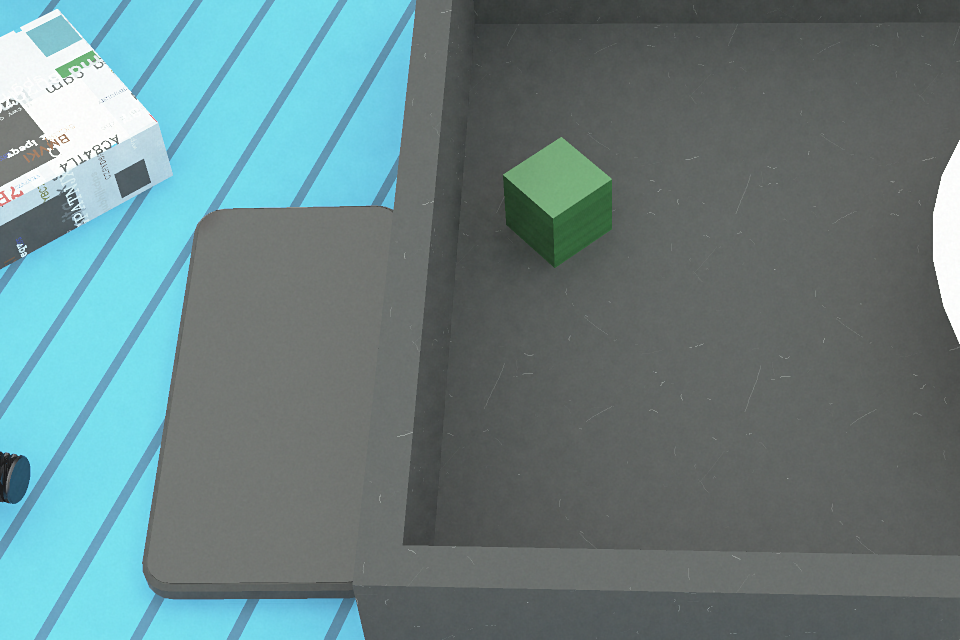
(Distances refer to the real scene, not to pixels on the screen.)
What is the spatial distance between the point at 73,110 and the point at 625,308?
21.2cm

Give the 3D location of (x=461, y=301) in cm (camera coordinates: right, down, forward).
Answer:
(-0.6, -0.6, 60.7)

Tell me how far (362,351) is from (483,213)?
0.07m

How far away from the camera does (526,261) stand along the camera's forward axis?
2.023 ft

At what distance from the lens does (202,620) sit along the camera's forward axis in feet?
1.78

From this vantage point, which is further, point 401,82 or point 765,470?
point 401,82

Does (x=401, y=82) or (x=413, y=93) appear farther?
(x=401, y=82)

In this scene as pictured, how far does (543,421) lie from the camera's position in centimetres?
57.5

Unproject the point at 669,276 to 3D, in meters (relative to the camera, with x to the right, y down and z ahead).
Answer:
(0.065, -0.015, 0.609)

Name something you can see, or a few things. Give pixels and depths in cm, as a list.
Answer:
- cube (558,201): 59.7 cm

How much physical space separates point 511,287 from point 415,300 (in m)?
0.10

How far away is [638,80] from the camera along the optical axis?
0.67 meters

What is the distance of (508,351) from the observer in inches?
23.36

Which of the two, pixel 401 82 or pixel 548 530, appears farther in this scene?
pixel 401 82

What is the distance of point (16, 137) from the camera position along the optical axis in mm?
630

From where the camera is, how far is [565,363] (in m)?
0.59

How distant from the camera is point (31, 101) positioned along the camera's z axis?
0.64 meters

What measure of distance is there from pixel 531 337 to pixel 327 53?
0.16 m
